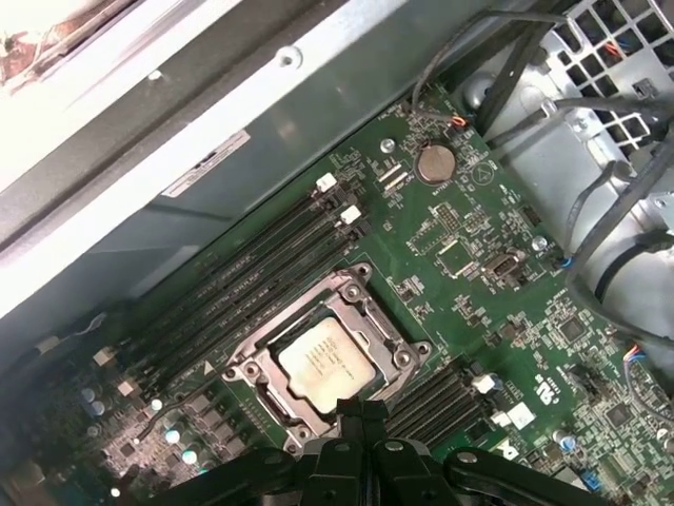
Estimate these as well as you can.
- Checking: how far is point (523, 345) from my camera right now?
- As far as I can tell, point (523, 345) is 24.0 centimetres from the camera.
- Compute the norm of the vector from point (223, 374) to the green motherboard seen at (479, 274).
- Between point (223, 374) and the green motherboard seen at (479, 274), the distance is 15.7 centimetres.
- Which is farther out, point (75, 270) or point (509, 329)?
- Looking at point (75, 270) and point (509, 329), the one further back is point (509, 329).
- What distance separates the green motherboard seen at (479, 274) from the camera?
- The image puts the green motherboard seen at (479, 274) at a depth of 23.8 centimetres.
